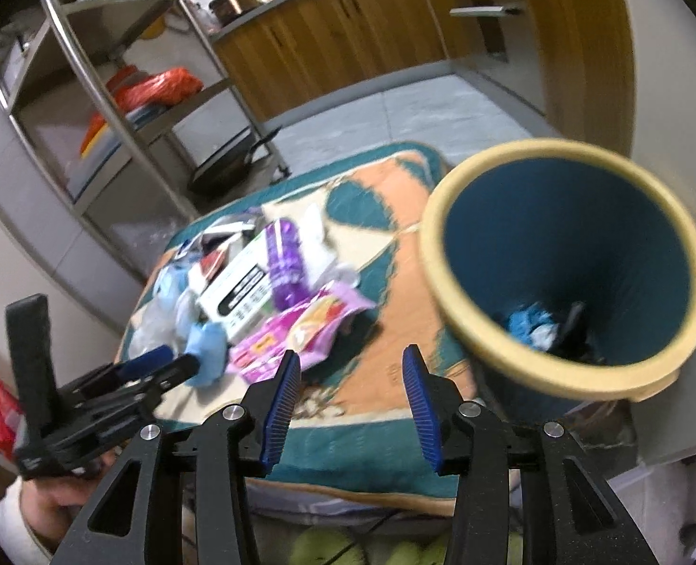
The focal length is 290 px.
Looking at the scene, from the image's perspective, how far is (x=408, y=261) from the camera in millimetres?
236

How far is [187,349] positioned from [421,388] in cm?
20.7

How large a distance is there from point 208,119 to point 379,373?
4.746 feet

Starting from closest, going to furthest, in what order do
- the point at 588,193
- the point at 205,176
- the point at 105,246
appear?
the point at 588,193 < the point at 105,246 < the point at 205,176

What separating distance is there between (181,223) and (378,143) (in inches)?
28.64

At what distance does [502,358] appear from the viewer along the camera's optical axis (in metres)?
0.135

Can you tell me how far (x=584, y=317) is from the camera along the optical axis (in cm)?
26.1

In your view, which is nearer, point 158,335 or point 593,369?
point 593,369

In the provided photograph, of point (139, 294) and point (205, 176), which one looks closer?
point (139, 294)

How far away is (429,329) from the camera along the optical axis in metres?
0.193

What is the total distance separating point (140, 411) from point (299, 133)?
154.2 centimetres

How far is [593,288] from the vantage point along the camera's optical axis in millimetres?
279

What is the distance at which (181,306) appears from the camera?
278 mm

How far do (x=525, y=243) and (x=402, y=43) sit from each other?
1496 millimetres

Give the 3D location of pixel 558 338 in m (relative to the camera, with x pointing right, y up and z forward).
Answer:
(0.241, -0.064, 0.267)

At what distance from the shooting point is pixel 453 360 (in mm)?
176

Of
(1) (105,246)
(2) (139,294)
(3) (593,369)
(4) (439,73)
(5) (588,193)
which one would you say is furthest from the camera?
(4) (439,73)

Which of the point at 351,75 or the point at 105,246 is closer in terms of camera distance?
the point at 105,246

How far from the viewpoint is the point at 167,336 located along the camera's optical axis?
0.275 m

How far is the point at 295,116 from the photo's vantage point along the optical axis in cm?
153.8

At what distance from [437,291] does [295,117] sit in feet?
5.672

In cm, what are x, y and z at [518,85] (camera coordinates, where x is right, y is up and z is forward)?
(48.3, 56.6, 58.6)

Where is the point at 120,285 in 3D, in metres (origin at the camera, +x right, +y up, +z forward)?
(-0.665, -0.008, 0.665)
